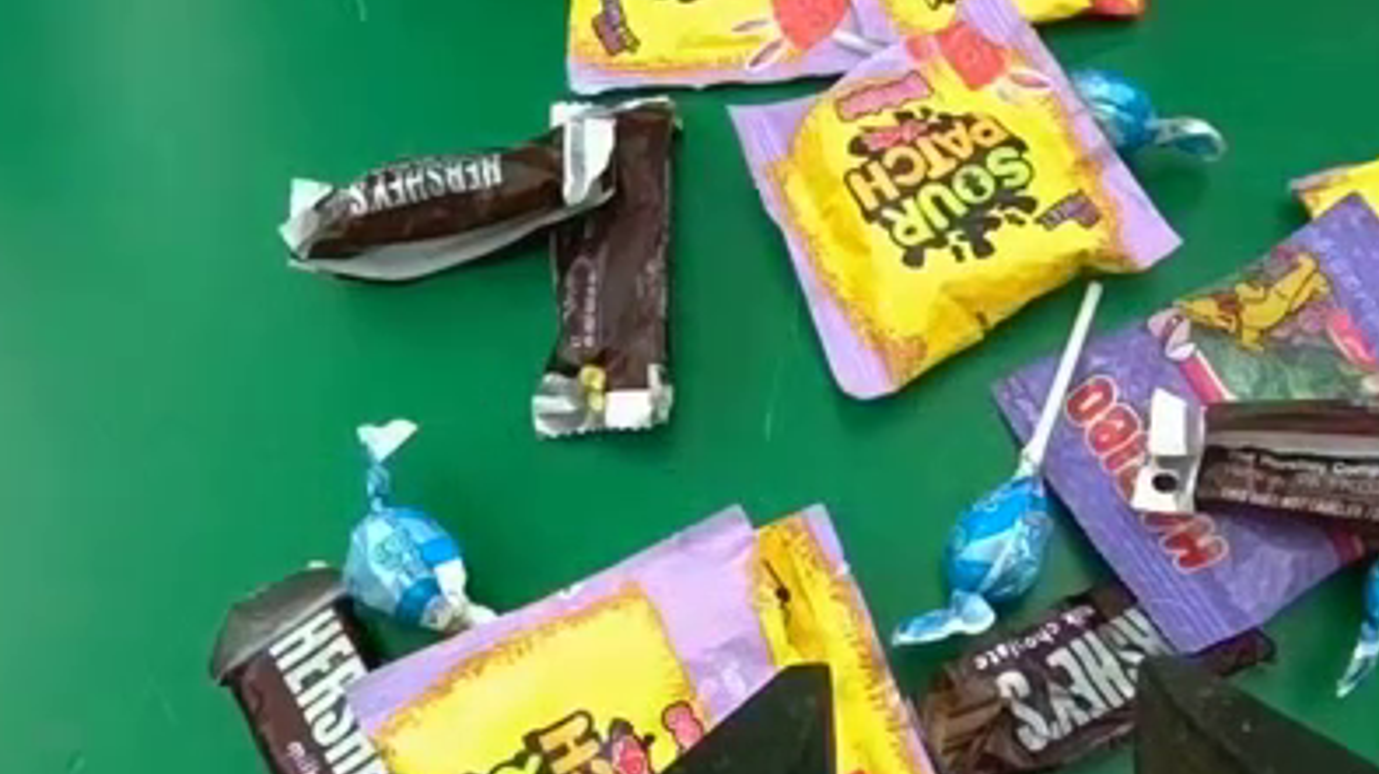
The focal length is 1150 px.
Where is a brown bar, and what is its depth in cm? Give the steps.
Position in the image: (1055, 698)
Edges: (938, 765), (1152, 624)
Size in pixels = √((1152 − 938)² + (765 − 624)²) = 256 px
Actual size ≈ 4.8 cm
Depth = focal length × actual size / size in pixels = 1150 × 4.8 / 256 = 21.6 cm
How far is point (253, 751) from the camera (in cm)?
22.2
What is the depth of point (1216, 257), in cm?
26.0
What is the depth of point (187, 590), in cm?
23.6
